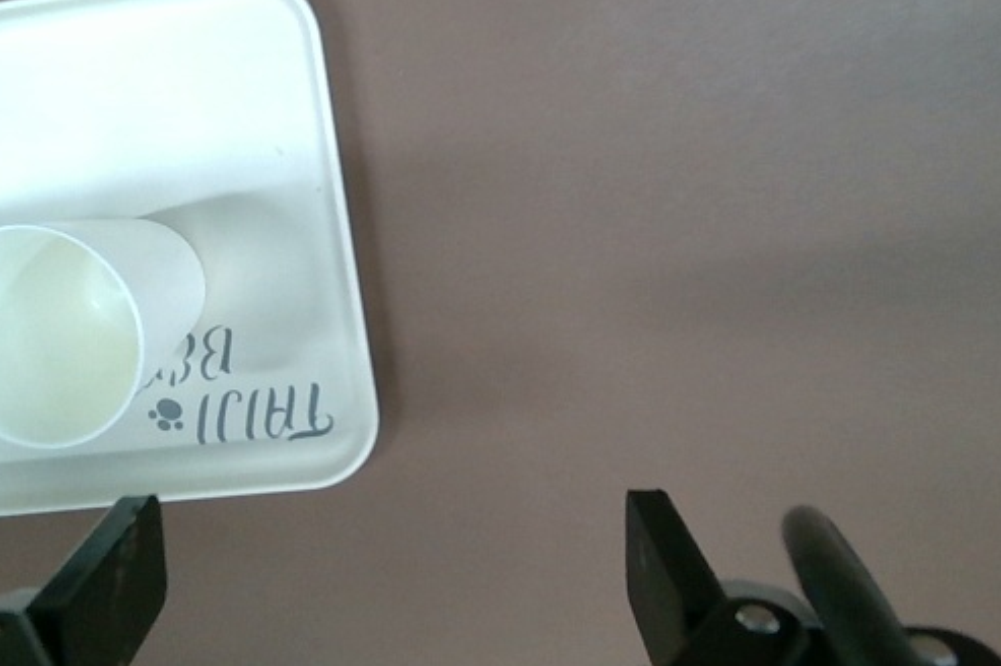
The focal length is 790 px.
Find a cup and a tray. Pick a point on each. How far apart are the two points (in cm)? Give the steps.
Cup: at (55, 317), depth ≈ 31.8 cm
Tray: at (163, 98), depth ≈ 32.8 cm
Gap across the image ≈ 9.9 cm
Depth gap = 32.8 − 31.8 = 1.0 cm
Total distance = √(gap across the image² + depth gap²) = √(9.9² + 1.0²) = 10.0 cm
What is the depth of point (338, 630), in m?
0.36
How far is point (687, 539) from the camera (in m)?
0.13
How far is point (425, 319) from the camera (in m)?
0.34
